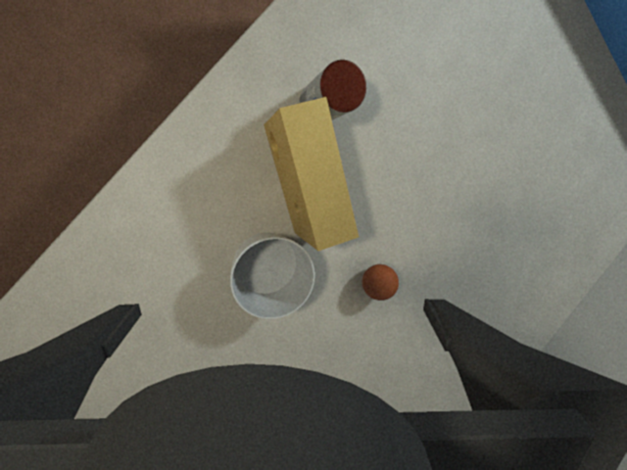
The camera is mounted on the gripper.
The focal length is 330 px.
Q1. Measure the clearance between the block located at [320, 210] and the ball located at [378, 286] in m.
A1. 0.110

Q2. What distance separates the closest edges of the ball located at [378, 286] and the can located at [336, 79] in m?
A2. 0.263

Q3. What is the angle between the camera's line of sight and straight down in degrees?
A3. 19

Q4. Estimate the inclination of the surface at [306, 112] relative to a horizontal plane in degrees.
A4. 0

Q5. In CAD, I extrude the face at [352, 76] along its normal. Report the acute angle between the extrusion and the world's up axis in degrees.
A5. 0

